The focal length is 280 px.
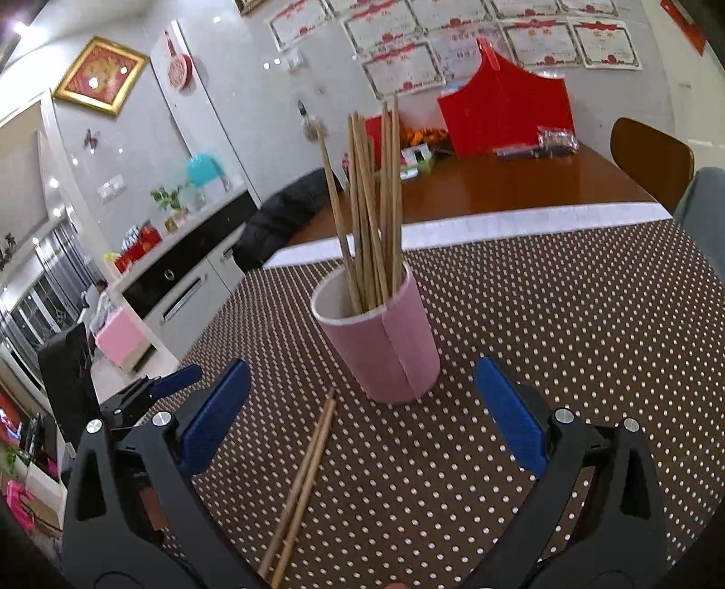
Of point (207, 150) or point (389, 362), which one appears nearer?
point (389, 362)

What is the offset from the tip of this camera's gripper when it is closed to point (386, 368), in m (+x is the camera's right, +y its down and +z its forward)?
(0.017, 0.031, 0.082)

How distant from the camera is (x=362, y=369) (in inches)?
8.58

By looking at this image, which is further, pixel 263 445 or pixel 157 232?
pixel 157 232

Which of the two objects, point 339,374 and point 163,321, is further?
point 163,321

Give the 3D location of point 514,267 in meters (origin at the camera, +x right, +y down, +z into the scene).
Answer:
(0.185, -0.018, 0.310)

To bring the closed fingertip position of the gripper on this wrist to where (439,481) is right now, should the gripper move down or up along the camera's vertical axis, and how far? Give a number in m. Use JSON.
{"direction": "down", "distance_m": 0.110}

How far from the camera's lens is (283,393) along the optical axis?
0.963 ft

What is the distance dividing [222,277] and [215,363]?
0.950 metres

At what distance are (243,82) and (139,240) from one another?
0.875m

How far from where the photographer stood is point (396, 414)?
227mm

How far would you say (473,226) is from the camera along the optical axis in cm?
41.9

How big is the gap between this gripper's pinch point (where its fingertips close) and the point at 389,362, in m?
0.083

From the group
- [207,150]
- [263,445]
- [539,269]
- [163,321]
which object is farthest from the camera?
[207,150]

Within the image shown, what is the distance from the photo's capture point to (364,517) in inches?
6.11

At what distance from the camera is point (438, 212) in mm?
509

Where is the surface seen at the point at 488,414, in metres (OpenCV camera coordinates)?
(0.099, 0.106, 0.190)

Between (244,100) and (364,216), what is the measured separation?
131.4cm

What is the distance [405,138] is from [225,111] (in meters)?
0.973

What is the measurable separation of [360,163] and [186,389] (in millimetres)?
407

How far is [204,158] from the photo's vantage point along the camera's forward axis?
126.4 centimetres

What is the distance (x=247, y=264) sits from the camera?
72.4 cm

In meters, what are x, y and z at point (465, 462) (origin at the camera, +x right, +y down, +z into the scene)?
(0.075, 0.134, 0.166)

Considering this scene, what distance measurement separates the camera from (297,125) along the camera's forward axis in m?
1.084

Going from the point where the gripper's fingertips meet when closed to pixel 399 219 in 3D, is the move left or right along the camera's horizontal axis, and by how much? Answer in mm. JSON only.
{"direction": "right", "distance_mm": 27}

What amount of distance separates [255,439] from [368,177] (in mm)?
283

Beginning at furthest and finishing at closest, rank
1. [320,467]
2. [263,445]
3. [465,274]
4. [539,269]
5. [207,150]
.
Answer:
[207,150] > [465,274] > [539,269] > [263,445] > [320,467]
